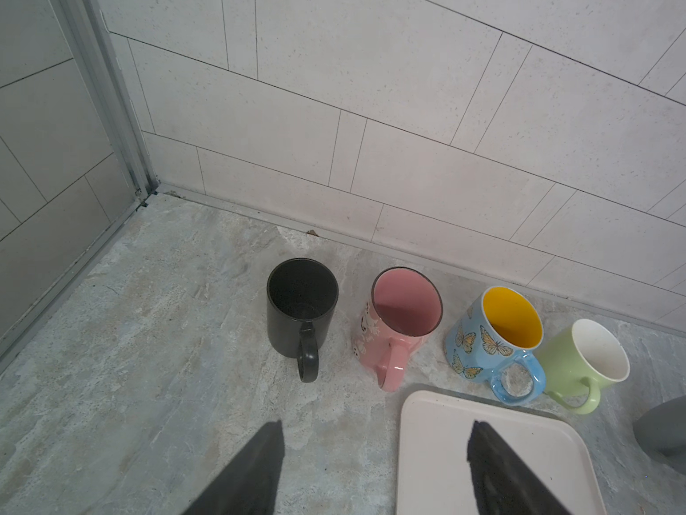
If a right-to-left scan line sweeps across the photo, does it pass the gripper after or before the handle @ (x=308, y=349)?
Before.
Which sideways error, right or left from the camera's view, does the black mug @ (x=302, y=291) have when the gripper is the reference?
Left.
